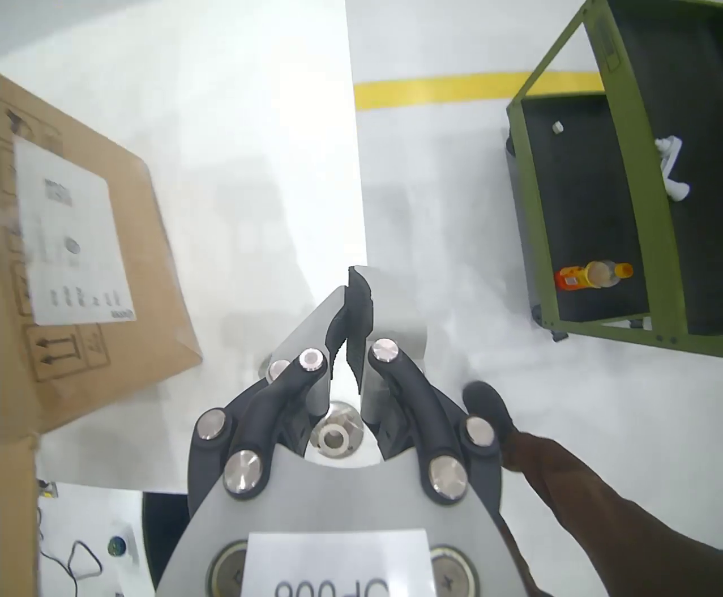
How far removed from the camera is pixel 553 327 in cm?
73.2

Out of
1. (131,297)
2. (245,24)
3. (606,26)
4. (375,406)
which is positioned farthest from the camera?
(606,26)

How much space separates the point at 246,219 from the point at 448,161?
2.687 ft

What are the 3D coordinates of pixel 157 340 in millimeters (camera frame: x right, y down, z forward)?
(-182, 38, 232)

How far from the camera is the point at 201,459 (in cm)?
6.4

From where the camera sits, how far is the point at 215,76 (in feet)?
0.921

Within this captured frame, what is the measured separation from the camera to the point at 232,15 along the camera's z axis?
27.9cm

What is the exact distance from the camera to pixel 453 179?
880 millimetres

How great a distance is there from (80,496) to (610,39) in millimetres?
1448

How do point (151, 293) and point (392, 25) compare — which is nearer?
point (151, 293)

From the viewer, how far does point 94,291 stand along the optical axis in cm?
18.1

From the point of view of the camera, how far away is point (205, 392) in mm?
288

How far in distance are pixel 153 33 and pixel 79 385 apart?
415 mm

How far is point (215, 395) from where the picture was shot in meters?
0.287

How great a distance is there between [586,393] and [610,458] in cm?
23.9

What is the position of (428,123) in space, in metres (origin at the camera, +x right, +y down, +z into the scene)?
(0.226, -0.598, 0.885)

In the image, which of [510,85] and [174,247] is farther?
[510,85]

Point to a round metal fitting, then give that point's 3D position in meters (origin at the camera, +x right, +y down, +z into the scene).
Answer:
[334,436], at (-0.027, 0.138, 0.273)
